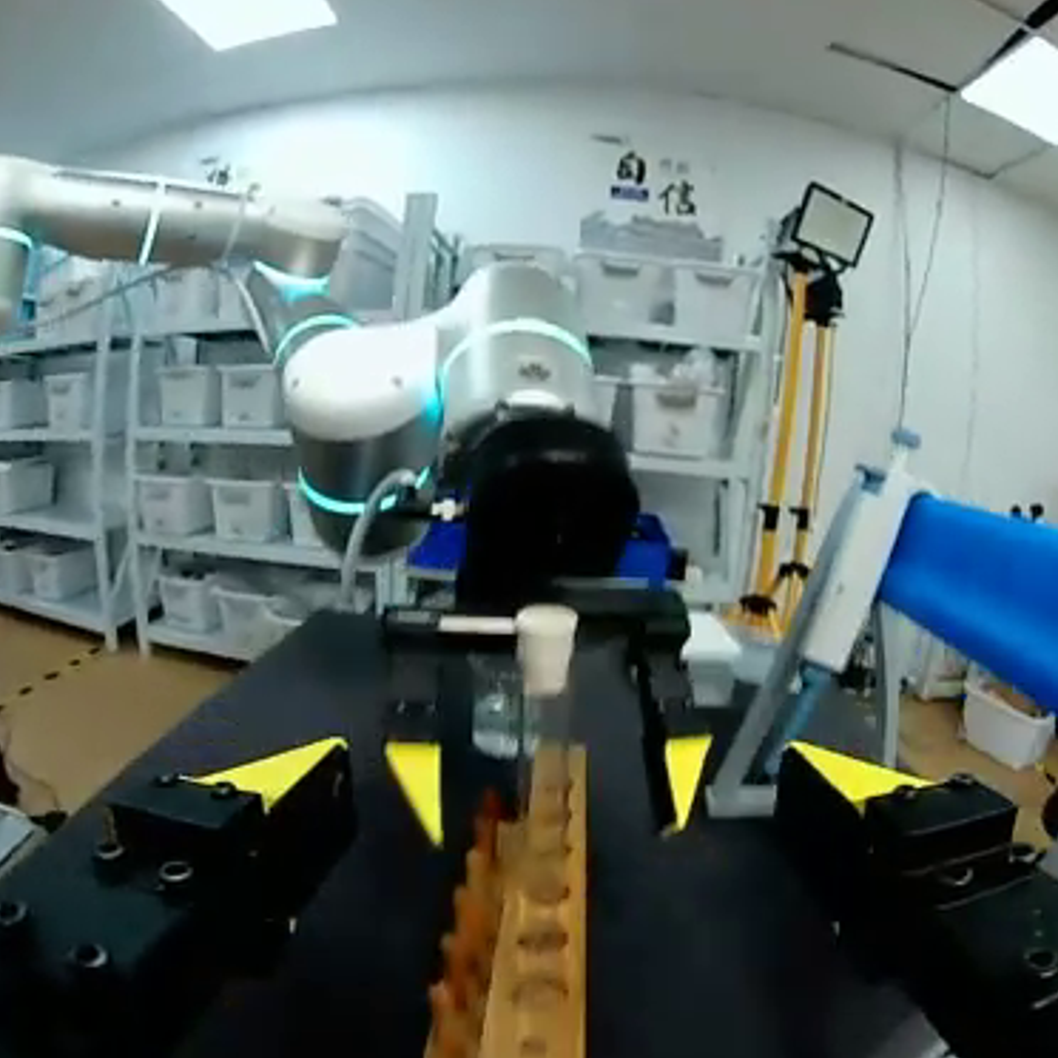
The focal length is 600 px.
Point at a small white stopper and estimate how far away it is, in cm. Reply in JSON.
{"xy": [547, 627], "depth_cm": 20.6}
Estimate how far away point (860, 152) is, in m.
2.13
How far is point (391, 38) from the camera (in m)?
1.72
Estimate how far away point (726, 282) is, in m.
1.77
